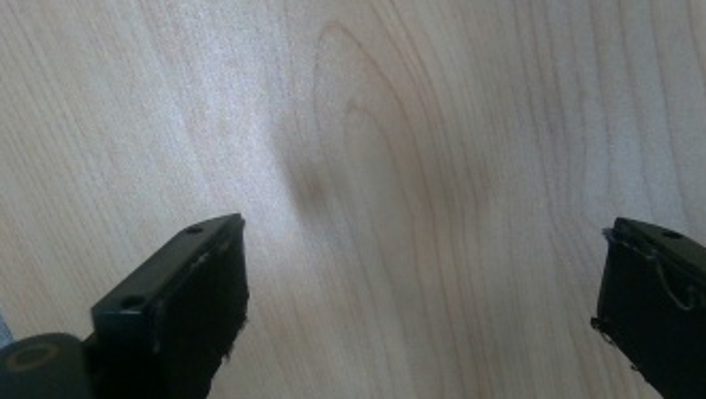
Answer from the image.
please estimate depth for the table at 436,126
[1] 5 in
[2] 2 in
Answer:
[1]
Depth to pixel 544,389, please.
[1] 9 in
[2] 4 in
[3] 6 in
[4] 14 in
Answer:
[3]
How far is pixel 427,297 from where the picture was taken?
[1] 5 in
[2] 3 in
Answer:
[1]
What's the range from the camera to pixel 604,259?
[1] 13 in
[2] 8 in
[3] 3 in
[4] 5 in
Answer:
[4]
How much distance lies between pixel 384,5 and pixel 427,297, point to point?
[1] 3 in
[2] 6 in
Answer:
[1]
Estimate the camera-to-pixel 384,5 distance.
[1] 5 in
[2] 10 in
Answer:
[1]
